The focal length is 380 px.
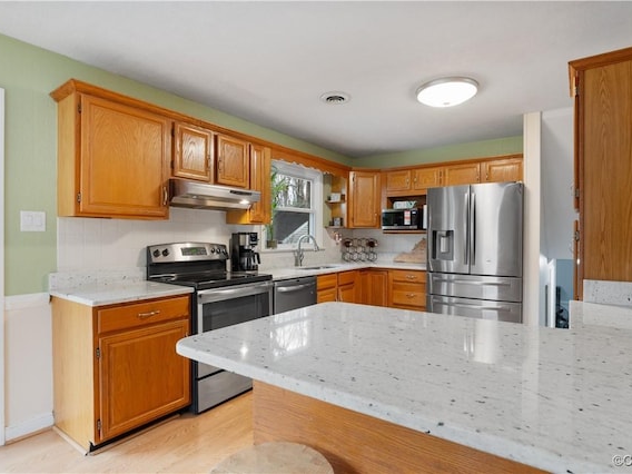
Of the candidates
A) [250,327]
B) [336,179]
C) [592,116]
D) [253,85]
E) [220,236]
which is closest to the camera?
[250,327]

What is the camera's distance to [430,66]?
2500 millimetres

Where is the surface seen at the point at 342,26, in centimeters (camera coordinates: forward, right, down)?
(206, 14, -116)

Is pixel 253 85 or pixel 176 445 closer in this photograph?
pixel 176 445

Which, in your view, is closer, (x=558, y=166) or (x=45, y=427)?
(x=45, y=427)

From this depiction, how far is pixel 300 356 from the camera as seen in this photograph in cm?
91

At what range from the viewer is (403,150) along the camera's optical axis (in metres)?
4.90

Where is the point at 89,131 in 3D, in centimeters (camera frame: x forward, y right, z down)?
(232, -137, -64)

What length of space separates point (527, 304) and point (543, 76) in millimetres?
1990

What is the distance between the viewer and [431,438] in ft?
2.77

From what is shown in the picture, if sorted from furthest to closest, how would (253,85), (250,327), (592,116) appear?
(253,85)
(592,116)
(250,327)

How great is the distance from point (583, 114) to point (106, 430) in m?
3.06

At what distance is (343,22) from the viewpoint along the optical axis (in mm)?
2026

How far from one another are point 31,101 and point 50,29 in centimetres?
46

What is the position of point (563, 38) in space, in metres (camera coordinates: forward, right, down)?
(2.13, 1.43, -1.15)

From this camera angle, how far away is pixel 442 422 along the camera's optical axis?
0.60 m

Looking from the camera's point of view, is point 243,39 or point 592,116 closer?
point 592,116

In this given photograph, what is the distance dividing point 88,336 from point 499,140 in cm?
426

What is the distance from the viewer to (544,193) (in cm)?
363

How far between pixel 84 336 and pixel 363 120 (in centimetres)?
291

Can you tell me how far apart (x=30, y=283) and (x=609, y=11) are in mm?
3572

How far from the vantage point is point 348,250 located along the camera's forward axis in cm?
513

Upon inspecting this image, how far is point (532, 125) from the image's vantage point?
3.36 meters
